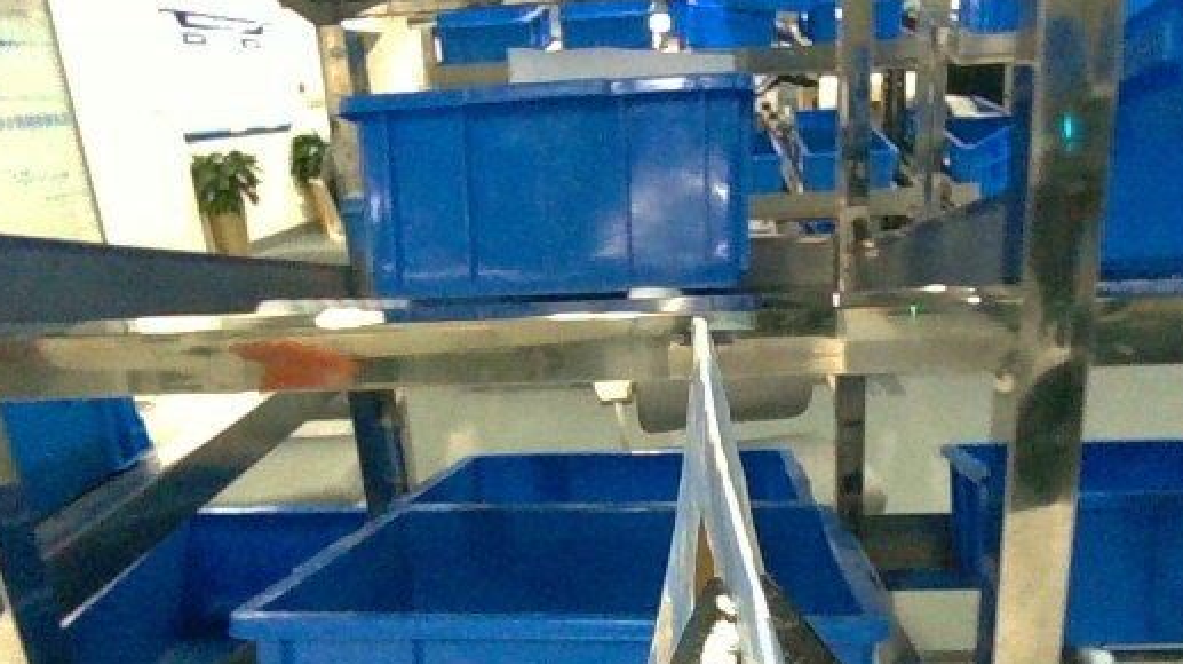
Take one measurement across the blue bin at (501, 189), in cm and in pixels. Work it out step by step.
Actual size ~ 32.3 cm
Edge pixels: (367, 194), (747, 181)
Size in the image = sqrt((747 - 367)**2 + (194 - 181)**2) = 380 px
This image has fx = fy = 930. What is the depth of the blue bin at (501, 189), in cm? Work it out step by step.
Distance = focal length * actual size / size in the image = 930 * 32.3 / 380 = 79.0 cm
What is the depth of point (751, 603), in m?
0.088
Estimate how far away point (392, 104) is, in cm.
76.6
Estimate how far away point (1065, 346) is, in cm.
46.1
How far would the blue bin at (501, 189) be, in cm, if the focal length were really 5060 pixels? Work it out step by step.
Distance = focal length * actual size / size in the image = 5060 * 32.3 / 380 = 430.1 cm
